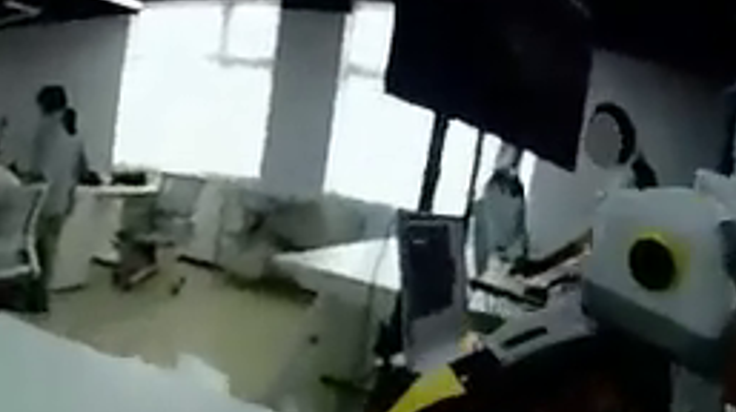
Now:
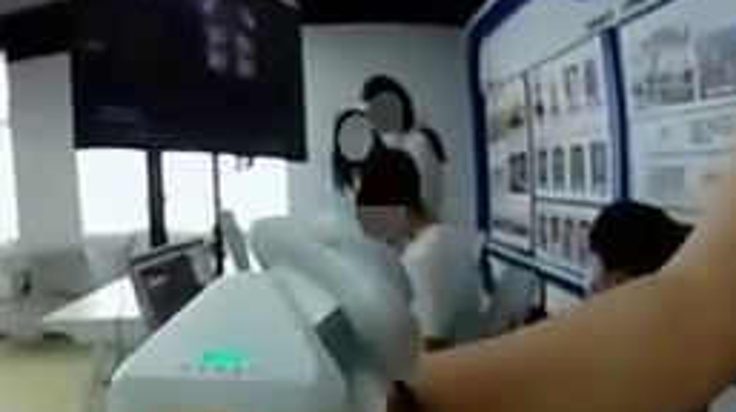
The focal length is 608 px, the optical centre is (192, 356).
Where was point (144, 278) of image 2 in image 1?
[409, 236]
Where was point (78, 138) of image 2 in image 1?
[375, 87]
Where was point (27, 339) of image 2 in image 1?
[243, 277]
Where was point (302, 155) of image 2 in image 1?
[571, 165]
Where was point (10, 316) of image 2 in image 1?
[232, 250]
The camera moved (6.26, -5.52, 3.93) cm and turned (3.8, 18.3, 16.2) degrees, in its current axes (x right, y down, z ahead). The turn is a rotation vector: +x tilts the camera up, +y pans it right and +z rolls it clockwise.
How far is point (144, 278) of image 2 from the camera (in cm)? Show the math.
Match in image 1: (409, 236)
Lens distortion: too large to triangulate
Estimated depth ~ 95.8 cm
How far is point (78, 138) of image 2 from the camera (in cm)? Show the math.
Match in image 1: (375, 87)
Lens distortion: too large to triangulate
Estimated depth ~ 74.0 cm
